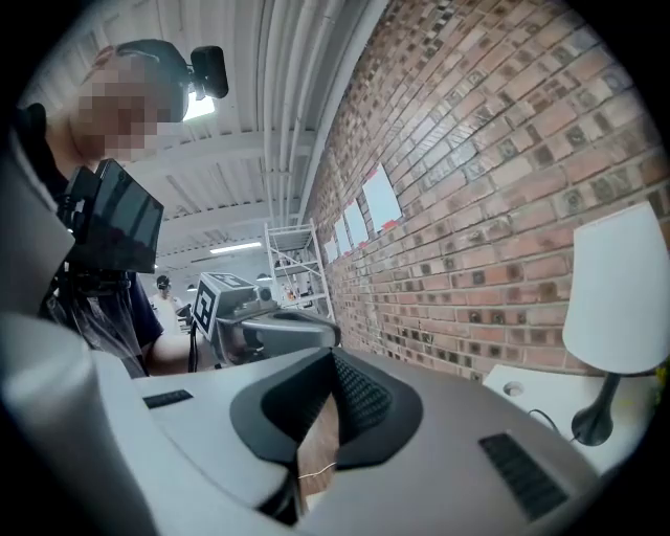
Input: Tell me the distance from the viewpoint to the surface at (254, 275). (in feet)
Output: 12.5 ft from the camera.
Input: The surface at (239, 247) is it farther from camera than the surface at (365, 210)?
Output: yes
Input: The surface at (239, 247) and the surface at (294, 243): distance (feet)?
Output: roughly 5.5 ft
Input: How far is the surface at (430, 219) from where the picture was taken (feet)?
Output: 1.7 ft, roughly.
Input: Please report the distance between the lens and the surface at (209, 228). (in feet)
Output: That's 8.1 ft.
Input: Quick check: how far is the surface at (430, 219) from the surface at (365, 210) (feet)?
Output: Around 1.4 ft.
